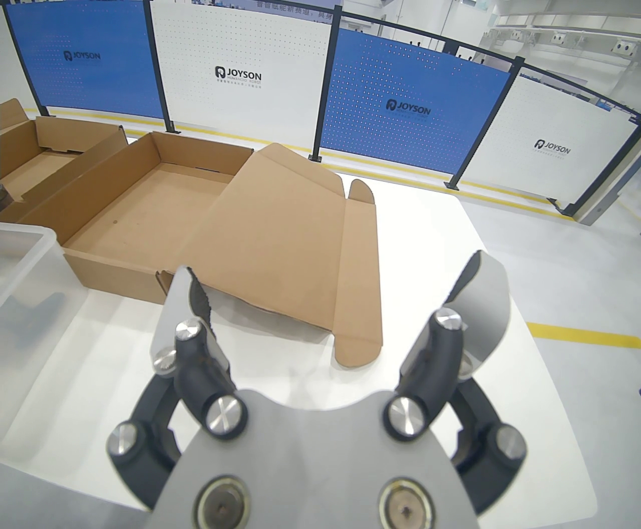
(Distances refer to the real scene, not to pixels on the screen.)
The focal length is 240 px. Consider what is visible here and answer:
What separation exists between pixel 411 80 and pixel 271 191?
2.194 m

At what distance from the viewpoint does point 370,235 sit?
0.440m

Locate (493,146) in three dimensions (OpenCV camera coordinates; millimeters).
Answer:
(1674, -1038, 2223)

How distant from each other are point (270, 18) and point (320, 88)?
614mm

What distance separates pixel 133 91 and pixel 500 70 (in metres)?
3.255

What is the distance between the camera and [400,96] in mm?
2022

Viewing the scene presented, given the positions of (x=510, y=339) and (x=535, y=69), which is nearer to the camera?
(x=510, y=339)

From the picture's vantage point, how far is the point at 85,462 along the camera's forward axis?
180mm

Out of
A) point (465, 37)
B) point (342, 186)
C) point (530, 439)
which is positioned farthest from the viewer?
point (465, 37)

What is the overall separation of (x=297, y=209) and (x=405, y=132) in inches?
90.19

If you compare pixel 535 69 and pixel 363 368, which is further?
pixel 535 69

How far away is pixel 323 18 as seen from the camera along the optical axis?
1.772m

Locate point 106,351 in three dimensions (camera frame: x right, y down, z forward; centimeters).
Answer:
(-23.1, 10.6, 24.5)

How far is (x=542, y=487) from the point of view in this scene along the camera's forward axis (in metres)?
0.216

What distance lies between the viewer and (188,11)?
170.3 centimetres

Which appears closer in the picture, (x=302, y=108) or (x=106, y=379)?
(x=106, y=379)

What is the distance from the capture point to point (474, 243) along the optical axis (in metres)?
0.481

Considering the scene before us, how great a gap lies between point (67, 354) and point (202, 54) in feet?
8.382

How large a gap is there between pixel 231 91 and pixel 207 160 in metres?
2.144

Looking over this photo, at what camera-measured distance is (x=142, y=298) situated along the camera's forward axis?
0.287m

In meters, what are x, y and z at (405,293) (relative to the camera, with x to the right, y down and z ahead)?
(0.133, 0.061, 0.366)

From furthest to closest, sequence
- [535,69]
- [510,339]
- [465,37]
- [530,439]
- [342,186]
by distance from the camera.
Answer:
[465,37] > [535,69] > [342,186] > [510,339] > [530,439]

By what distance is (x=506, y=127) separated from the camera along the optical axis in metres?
2.090
